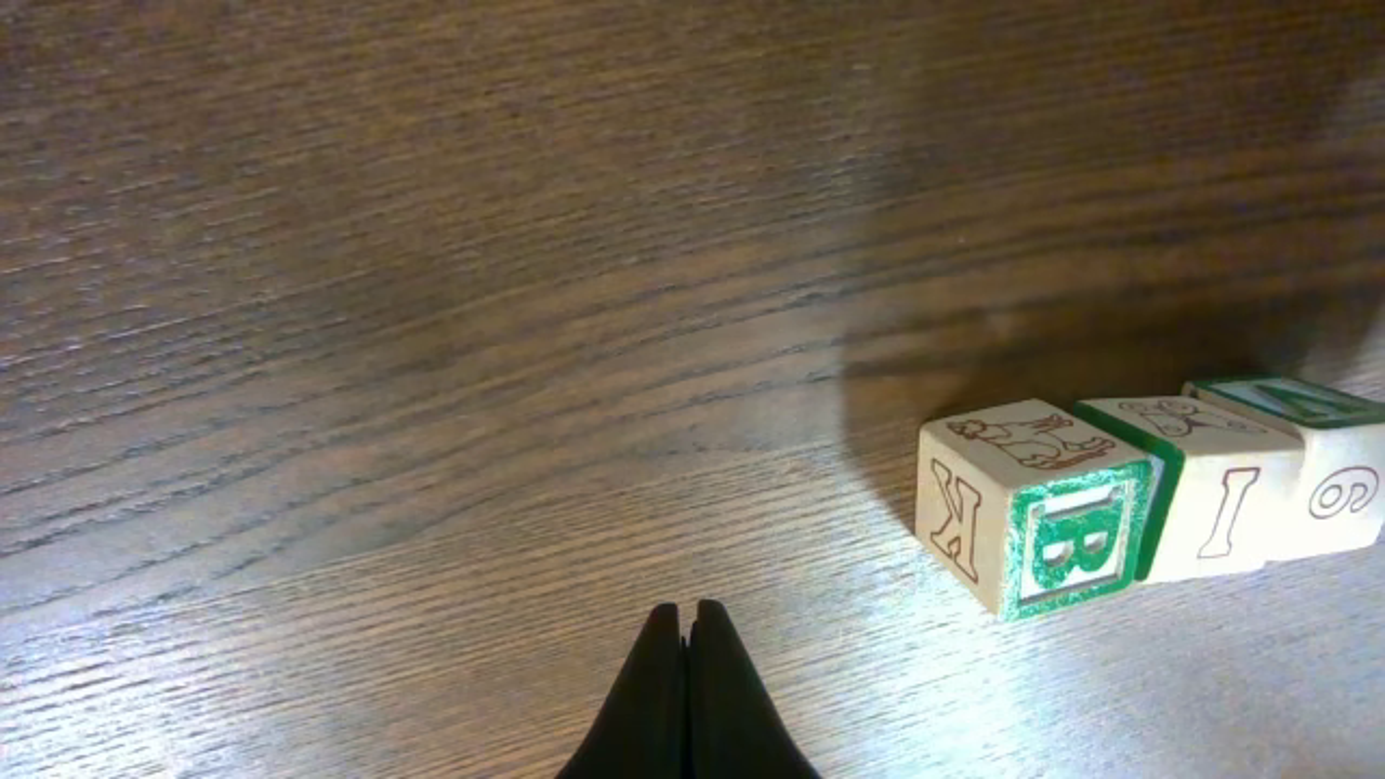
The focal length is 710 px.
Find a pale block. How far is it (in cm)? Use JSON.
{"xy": [1228, 457], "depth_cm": 13.2}
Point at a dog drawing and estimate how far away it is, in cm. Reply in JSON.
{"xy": [1026, 440], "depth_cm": 13.9}
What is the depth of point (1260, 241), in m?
0.156
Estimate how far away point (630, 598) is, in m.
0.146
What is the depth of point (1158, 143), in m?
0.141
